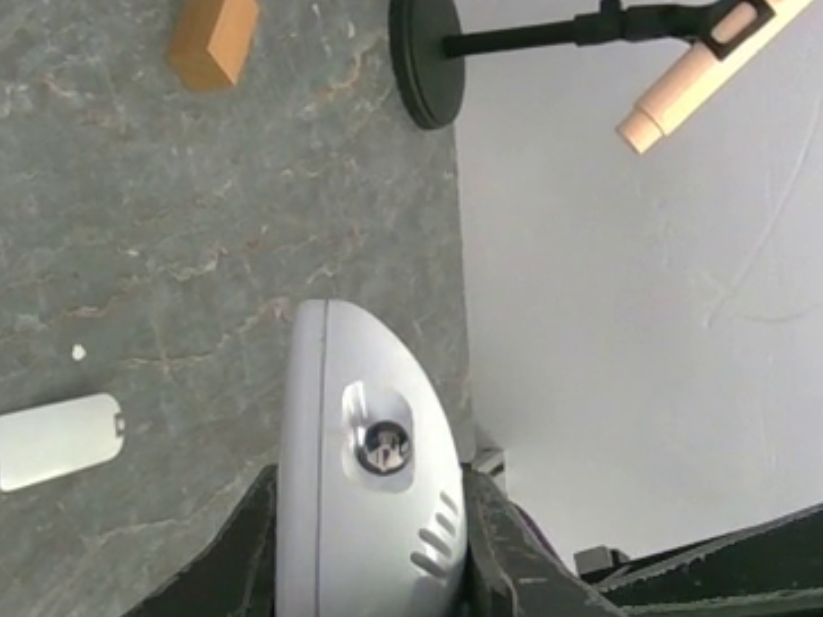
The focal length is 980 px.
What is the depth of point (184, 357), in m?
0.45
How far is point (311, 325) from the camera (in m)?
0.11
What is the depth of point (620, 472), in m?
0.83
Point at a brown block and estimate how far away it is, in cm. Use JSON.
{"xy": [221, 7], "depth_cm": 44.2}
